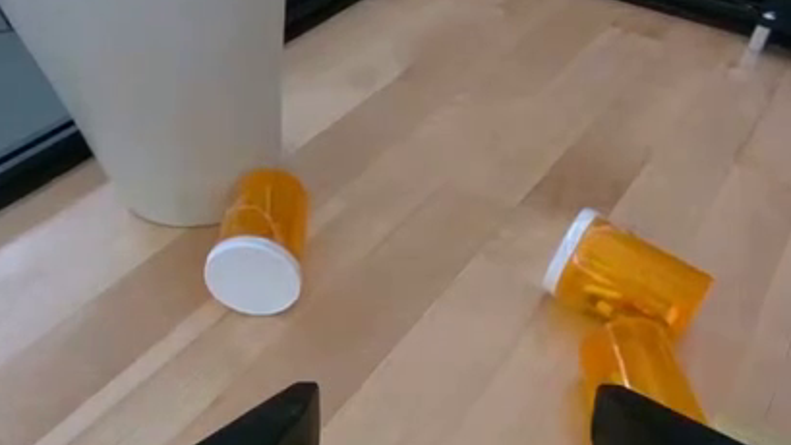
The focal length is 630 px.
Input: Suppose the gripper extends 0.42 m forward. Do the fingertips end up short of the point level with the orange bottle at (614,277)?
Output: no
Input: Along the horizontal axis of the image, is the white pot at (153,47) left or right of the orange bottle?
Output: left
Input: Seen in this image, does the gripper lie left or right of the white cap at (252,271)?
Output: right
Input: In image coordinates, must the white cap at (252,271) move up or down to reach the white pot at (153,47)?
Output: up
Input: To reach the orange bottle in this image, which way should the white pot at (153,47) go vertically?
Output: down
